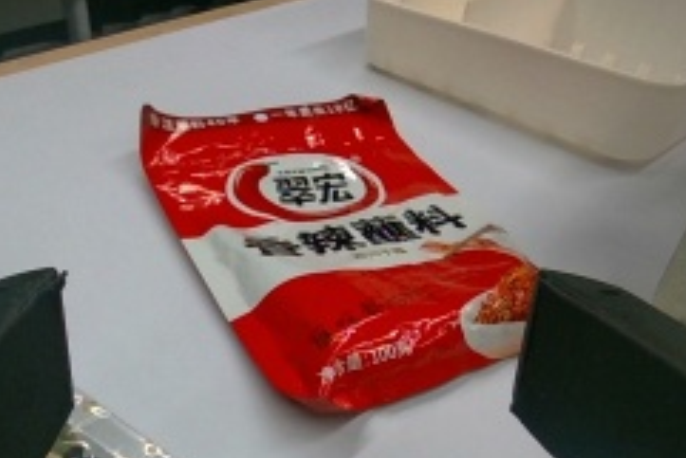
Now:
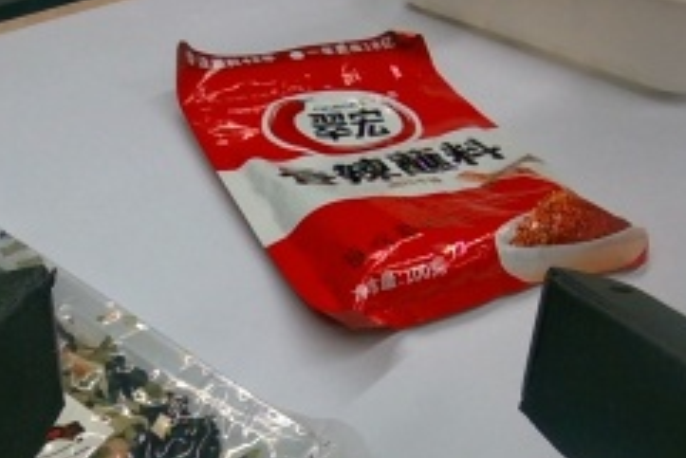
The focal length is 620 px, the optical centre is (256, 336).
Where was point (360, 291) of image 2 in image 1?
[326, 373]
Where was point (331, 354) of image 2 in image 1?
[296, 439]
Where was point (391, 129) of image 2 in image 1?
[355, 194]
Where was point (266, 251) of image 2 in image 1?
[230, 326]
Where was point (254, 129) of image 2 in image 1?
[219, 193]
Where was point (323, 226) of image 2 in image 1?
[288, 302]
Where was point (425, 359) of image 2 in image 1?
[392, 442]
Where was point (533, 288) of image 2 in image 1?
[498, 363]
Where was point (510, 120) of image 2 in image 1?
[471, 186]
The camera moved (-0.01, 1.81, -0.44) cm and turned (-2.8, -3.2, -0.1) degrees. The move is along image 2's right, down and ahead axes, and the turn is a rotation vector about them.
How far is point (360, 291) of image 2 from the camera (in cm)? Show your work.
In image 1: (326, 373)
Lens distortion: small
Corrected for the turn = (326, 373) rotated by (2.8, 3.2, 0.1) degrees = (361, 343)
Parallax in y = 343 - 291 = 52 px
Pixels from centre = 343 - 336 = 7 px
Depth = (focal length * move down - pixels from centre * move ahead) / parallax = (620 * 1.81 - 7 * (-0.44)) / 52 = (1122.2 - (-3.08)) / 52 = 1125.28 / 52 = 21.6 cm
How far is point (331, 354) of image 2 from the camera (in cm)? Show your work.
In image 1: (296, 439)
Lens distortion: small
Corrected for the turn = (296, 439) rotated by (2.8, 3.2, 0.1) degrees = (330, 409)
Parallax in y = 409 - 354 = 55 px
Pixels from centre = 409 - 336 = 73 px
Depth = (focal length * move down - pixels from centre * move ahead) / parallax = (620 * 1.81 - 73 * (-0.44)) / 55 = (1122.2 - (-32.12)) / 55 = 1154.32 / 55 = 21.0 cm
